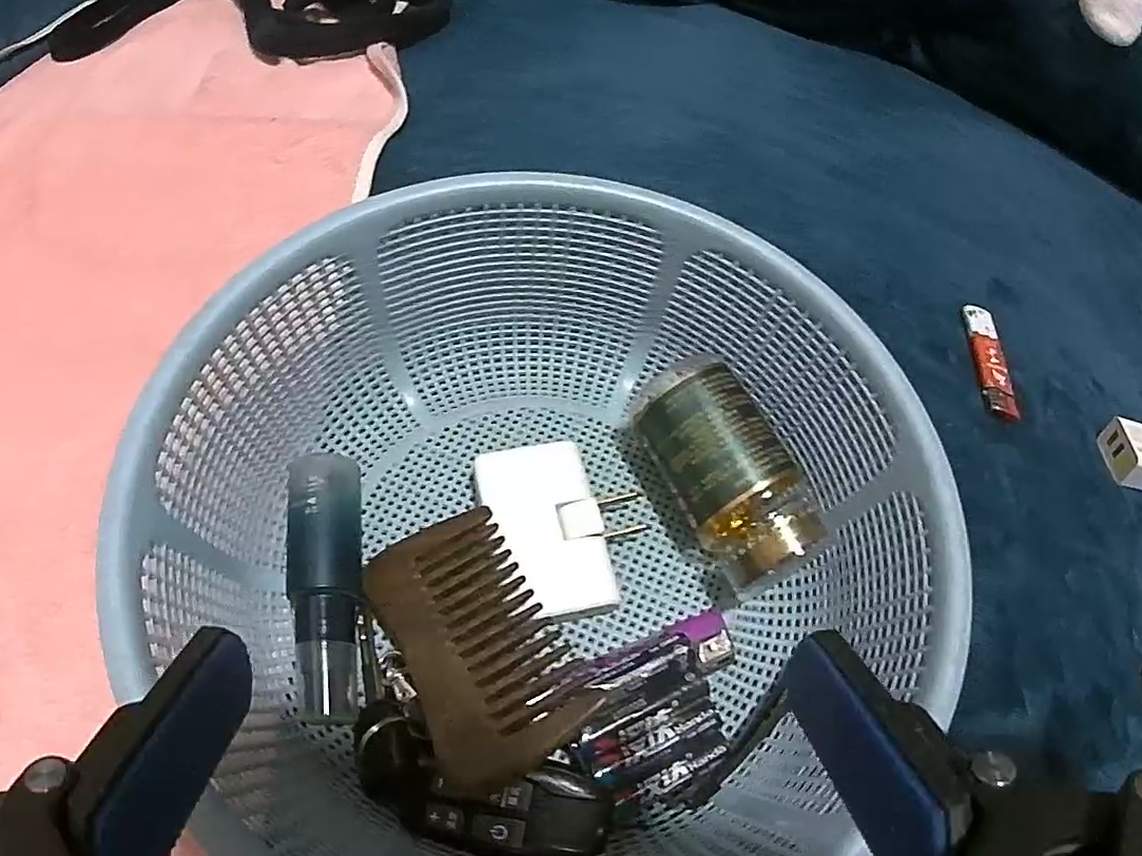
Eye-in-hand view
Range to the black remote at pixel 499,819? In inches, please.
6.6 in
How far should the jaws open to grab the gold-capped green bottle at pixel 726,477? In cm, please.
4.4 cm
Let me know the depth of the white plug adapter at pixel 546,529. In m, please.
0.221 m
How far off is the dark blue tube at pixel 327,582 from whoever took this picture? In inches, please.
7.9 in
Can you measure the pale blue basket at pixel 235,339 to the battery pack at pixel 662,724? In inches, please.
7.2 in
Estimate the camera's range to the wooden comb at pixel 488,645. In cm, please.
19.1 cm
